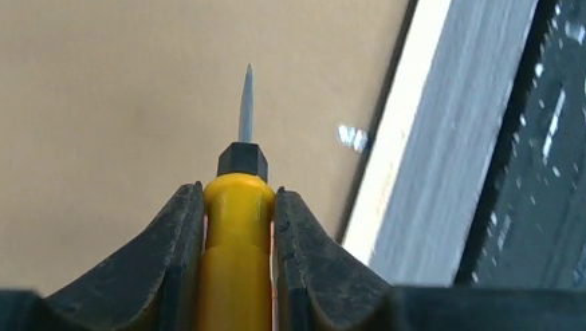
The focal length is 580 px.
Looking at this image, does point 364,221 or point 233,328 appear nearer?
point 233,328

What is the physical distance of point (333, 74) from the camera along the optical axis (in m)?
0.276

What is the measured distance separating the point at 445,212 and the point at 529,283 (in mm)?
64

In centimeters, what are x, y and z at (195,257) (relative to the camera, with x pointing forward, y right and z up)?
(10.6, -1.8, -1.7)

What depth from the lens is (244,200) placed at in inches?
5.27

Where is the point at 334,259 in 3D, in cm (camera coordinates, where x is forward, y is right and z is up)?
(9.7, 0.7, -1.5)

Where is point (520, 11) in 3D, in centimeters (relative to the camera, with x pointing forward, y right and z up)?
(29.9, 11.5, 7.8)

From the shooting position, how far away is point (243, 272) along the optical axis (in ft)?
0.385

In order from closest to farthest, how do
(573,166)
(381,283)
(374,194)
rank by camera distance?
1. (381,283)
2. (374,194)
3. (573,166)

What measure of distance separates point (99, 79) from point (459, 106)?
0.587 feet

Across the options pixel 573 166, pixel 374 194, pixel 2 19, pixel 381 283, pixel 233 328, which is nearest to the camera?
pixel 381 283

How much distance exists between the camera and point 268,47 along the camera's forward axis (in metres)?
0.267

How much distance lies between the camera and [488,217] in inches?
12.54

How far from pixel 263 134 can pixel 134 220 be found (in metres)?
0.073

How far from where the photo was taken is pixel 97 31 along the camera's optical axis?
0.825 ft

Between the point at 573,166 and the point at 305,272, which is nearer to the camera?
the point at 305,272

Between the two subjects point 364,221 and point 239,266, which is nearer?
point 239,266

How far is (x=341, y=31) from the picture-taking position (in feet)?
0.893

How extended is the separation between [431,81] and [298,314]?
24.5 centimetres

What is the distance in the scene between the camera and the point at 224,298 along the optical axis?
112 millimetres

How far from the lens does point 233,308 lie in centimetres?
11.1

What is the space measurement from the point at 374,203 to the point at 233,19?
0.109 m

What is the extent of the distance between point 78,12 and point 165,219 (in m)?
0.169
